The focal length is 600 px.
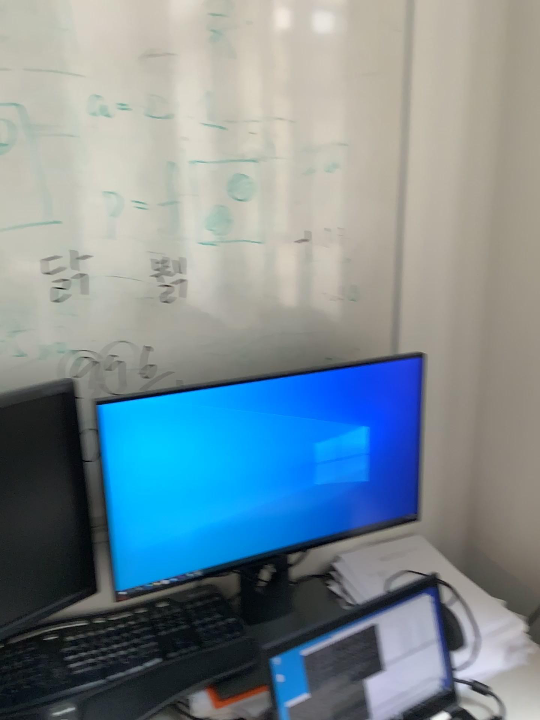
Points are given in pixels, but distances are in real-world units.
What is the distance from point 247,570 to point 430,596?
1.23 ft

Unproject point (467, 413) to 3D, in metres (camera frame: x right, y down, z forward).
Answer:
(0.46, 0.14, 1.38)

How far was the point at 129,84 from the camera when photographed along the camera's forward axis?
0.91 metres

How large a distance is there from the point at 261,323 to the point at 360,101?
1.42 feet

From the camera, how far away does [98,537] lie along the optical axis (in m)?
1.07

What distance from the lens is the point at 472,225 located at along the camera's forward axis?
1.26 m

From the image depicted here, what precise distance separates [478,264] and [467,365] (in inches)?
9.0

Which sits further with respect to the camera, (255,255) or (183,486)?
(255,255)

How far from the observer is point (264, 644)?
106 centimetres

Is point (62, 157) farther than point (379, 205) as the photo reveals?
No

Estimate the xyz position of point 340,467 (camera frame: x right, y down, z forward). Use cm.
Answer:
(12, 20, 104)

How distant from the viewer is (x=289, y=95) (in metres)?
1.01

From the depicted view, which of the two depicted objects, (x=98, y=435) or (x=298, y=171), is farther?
(x=298, y=171)

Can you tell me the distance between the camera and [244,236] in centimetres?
104

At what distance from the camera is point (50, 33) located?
0.85 meters

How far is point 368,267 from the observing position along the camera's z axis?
1.16 metres

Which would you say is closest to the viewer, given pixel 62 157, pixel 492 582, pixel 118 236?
pixel 62 157

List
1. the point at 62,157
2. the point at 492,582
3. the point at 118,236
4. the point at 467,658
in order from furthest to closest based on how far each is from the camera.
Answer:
the point at 492,582 > the point at 467,658 > the point at 118,236 > the point at 62,157

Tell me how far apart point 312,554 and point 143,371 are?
0.56 meters

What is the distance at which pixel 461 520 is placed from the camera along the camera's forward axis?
1.46 metres

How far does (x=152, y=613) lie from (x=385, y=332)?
699mm

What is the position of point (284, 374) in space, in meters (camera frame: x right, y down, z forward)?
(0.03, 0.04, 1.11)

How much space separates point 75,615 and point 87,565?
172 mm
